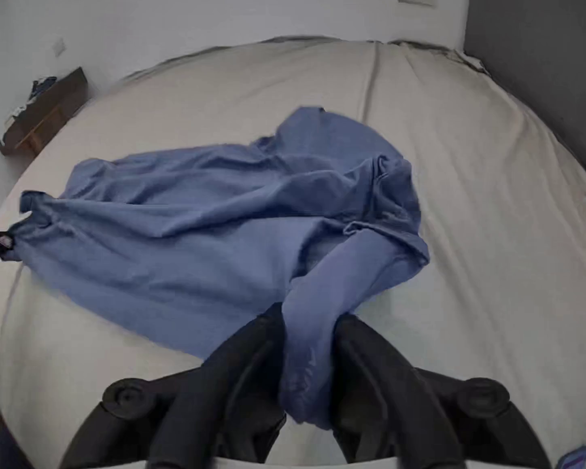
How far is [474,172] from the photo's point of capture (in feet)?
0.788

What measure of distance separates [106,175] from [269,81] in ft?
1.322

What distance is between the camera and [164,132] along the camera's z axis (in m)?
0.381

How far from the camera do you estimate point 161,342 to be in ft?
0.545

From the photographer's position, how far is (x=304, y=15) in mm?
681

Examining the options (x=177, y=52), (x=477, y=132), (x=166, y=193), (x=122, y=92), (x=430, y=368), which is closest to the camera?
(x=430, y=368)

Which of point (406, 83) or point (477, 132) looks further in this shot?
point (406, 83)

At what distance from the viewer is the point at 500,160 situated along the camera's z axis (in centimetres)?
24.7

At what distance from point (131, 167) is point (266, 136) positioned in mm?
223

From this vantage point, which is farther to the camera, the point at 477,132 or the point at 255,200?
the point at 477,132

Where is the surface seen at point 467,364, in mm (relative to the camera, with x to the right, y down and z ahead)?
(141, 113, 135)

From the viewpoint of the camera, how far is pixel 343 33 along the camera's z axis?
2.403 feet

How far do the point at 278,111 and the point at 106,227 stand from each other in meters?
0.323

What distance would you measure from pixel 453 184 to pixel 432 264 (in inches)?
4.77

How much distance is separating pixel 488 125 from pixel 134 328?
0.612 metres

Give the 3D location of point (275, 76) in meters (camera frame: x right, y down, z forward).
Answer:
(-0.047, -0.386, 0.477)

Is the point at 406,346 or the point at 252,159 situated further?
the point at 252,159

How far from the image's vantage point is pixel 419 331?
0.523 feet

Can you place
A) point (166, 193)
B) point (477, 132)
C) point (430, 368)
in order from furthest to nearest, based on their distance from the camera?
point (477, 132), point (166, 193), point (430, 368)

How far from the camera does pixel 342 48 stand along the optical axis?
0.621m

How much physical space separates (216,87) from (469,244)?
2.028ft

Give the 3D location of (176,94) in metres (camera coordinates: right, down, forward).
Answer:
(-0.331, -0.378, 0.508)

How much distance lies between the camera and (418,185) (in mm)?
236
